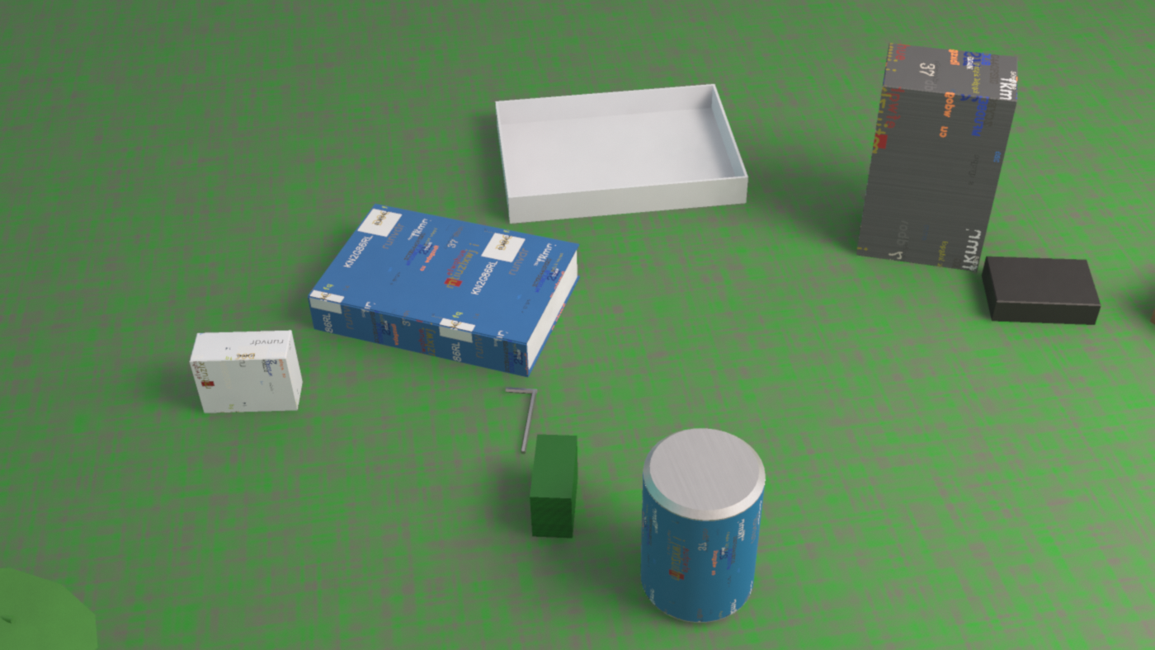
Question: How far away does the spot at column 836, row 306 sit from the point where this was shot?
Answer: Roughly 43.1 inches

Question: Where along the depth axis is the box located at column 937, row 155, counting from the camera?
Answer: Roughly 41.6 inches

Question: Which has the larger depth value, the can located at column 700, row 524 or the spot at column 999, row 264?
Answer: The spot at column 999, row 264

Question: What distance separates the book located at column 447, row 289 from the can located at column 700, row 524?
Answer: Roughly 13.7 inches

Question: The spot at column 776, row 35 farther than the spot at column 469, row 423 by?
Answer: Roughly 15.9 inches

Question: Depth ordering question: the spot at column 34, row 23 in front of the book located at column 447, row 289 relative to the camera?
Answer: No

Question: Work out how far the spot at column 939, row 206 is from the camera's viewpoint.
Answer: Roughly 42.8 inches

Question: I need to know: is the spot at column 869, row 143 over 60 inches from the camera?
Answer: No

